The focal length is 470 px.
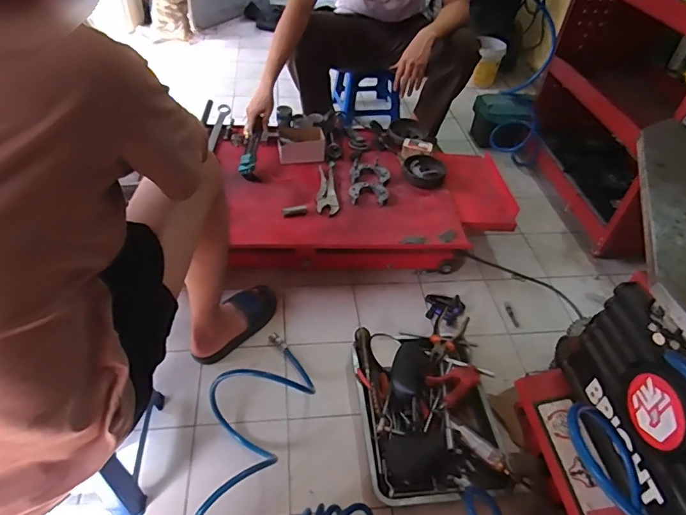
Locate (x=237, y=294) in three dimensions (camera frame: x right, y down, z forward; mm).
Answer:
(-283, 98, 1259)

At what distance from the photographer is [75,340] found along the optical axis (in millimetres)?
579

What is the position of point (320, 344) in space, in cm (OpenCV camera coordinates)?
(-5.7, 22.5, 121.5)

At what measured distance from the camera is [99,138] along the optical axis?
20.09 inches

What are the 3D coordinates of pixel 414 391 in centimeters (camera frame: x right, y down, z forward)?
(15.6, 29.4, 103.2)

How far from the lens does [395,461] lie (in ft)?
3.19

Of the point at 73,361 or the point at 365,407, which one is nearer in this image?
the point at 73,361

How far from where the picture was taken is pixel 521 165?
1.94m

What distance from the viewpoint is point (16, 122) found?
1.495ft

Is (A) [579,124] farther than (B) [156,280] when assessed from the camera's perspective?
Yes

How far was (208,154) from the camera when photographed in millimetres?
860

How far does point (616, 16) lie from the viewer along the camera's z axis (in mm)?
1682

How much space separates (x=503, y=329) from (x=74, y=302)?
1092 millimetres

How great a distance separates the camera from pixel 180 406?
3.511 feet

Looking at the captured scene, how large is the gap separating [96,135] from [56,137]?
0.131ft

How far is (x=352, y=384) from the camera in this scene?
3.713 ft

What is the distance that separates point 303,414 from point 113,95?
0.79 metres

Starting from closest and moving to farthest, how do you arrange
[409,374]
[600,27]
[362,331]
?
1. [409,374]
2. [362,331]
3. [600,27]

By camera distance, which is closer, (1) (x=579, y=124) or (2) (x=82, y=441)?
(2) (x=82, y=441)

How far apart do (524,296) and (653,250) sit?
0.98 meters

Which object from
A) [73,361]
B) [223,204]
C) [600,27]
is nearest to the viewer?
[73,361]

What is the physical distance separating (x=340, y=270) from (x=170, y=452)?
2.154ft

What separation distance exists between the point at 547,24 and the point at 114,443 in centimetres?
273.9
